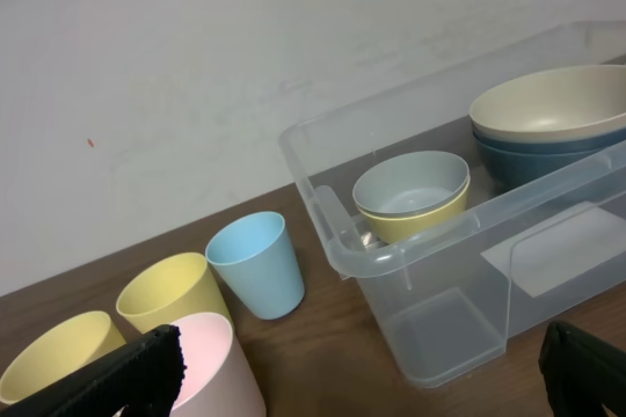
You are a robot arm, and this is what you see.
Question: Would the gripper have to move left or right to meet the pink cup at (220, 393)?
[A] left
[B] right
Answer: A

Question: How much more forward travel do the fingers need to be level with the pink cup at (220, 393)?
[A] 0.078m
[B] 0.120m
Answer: A

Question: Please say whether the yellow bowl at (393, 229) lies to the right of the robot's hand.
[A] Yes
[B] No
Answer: A

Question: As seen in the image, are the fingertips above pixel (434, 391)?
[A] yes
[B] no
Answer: A

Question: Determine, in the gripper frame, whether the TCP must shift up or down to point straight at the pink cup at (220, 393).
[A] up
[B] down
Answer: B

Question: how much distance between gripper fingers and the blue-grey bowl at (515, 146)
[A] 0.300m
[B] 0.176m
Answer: A

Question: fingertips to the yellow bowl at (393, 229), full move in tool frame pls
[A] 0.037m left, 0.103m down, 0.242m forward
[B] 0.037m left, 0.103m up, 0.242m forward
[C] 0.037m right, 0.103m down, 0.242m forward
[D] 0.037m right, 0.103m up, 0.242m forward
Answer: C

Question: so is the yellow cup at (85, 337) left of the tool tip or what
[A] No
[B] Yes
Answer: B

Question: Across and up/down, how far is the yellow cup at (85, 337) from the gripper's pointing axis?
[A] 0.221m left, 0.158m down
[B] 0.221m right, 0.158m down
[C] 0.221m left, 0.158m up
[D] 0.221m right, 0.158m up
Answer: A

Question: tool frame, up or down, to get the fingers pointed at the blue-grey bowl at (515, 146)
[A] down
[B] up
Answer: A

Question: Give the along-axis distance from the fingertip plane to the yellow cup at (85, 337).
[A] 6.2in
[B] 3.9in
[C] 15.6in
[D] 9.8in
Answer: A

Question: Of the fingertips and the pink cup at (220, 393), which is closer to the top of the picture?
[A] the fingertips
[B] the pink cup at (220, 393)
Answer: A

